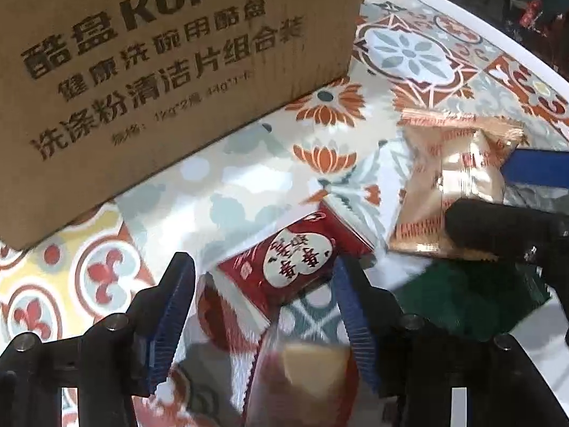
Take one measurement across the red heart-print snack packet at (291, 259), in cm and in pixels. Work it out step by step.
Real size: about 5.5 cm
Edge pixels: (242, 293), (347, 223)
Apparent size = sqrt((347 - 242)^2 + (293 - 223)^2) = 126 px
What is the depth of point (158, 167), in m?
0.167
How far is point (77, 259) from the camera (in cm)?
14.4
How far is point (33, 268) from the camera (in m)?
0.140
